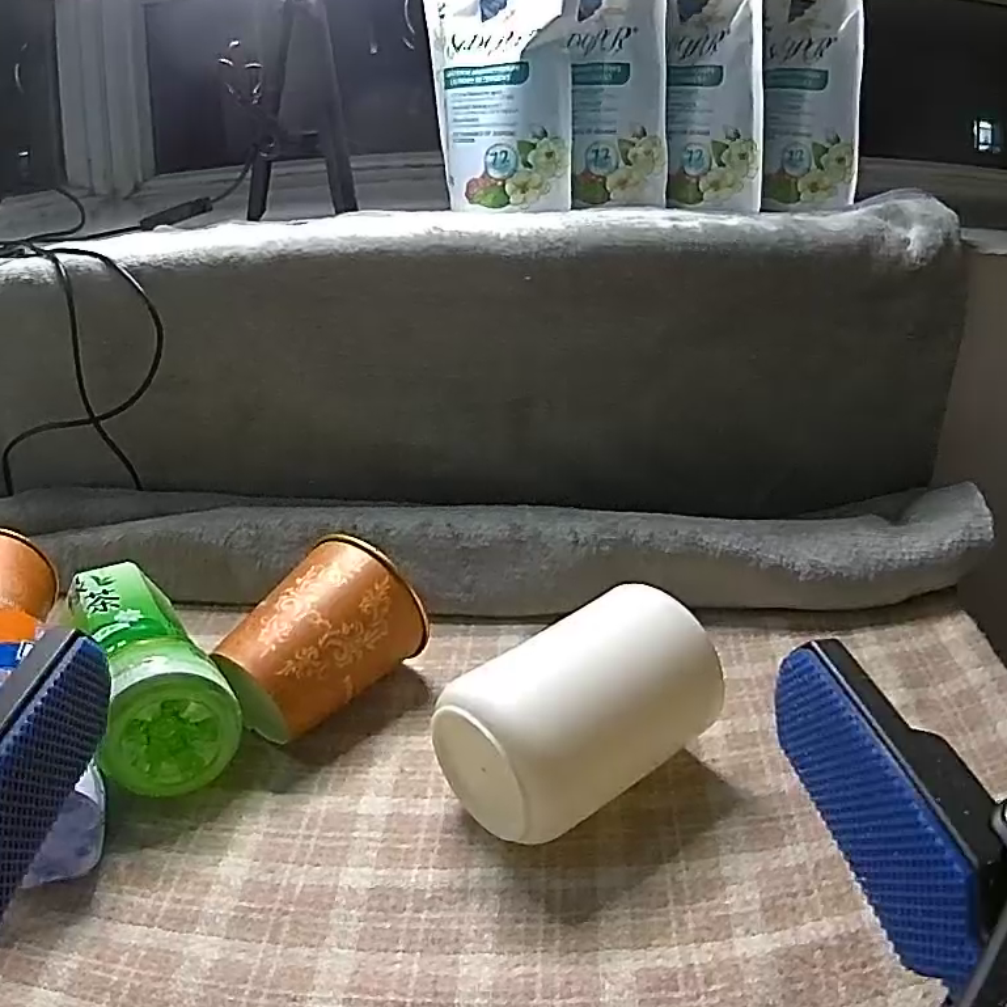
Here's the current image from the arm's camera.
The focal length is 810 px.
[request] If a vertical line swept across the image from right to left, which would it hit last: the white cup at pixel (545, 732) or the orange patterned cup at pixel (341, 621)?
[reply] the orange patterned cup
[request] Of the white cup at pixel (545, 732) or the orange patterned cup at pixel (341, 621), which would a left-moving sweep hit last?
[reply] the orange patterned cup
